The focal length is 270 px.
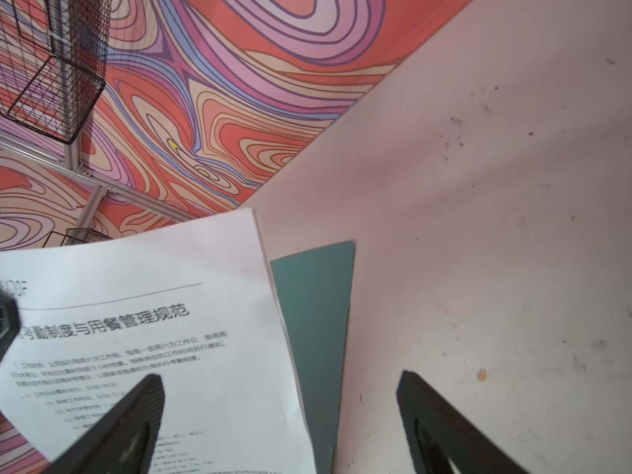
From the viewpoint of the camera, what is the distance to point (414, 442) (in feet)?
0.293

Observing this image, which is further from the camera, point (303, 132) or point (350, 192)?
point (303, 132)

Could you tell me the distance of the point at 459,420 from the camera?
7.5 centimetres

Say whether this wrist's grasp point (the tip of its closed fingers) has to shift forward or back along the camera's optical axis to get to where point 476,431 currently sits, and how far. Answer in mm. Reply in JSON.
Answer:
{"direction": "back", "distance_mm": 21}

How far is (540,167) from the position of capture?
0.228m

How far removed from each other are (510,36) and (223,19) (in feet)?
1.237

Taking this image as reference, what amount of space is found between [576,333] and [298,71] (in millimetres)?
468

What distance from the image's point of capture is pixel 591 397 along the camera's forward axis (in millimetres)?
169

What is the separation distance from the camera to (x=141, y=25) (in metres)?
0.411

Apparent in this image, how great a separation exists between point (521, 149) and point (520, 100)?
1.87 inches

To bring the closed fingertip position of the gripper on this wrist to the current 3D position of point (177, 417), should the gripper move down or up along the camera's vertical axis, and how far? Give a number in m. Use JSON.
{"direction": "down", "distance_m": 0.051}

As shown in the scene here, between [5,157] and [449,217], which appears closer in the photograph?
[449,217]

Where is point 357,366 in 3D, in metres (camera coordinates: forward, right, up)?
(0.281, 0.040, -0.124)

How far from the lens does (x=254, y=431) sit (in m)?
0.155

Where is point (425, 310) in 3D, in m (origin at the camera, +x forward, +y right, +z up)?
(0.252, 0.094, -0.061)

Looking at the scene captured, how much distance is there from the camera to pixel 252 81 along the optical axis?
485 mm

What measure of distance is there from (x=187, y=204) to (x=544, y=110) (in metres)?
0.886

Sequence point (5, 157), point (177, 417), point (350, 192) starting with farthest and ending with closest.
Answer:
point (5, 157) → point (350, 192) → point (177, 417)

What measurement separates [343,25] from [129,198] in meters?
0.786

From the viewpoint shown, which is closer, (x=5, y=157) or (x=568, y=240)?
(x=568, y=240)

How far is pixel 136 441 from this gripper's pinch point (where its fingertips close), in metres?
0.044

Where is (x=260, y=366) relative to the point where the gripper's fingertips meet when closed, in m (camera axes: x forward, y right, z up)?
(0.049, -0.016, -0.016)

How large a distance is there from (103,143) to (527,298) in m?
0.909

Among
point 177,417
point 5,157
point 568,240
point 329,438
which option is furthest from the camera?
point 5,157

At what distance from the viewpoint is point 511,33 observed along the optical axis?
0.948 feet

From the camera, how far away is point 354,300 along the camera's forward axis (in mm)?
315

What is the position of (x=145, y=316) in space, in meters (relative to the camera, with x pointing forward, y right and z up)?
(0.126, -0.088, -0.039)
